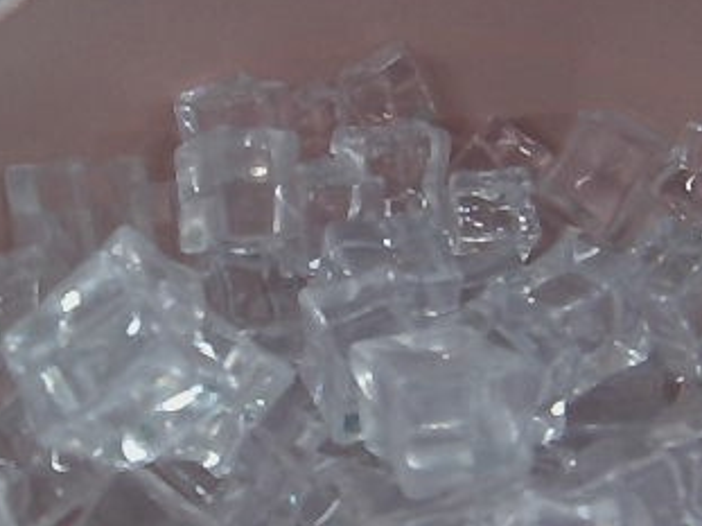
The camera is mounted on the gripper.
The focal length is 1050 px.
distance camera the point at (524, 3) roughly 25.6 cm
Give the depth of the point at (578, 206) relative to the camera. roughly 25.5 cm
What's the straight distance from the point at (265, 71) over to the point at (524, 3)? roughly 6.3 cm
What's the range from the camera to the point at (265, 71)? roughly 25.6 cm
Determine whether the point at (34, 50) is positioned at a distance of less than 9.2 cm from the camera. no
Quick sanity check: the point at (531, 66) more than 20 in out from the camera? no
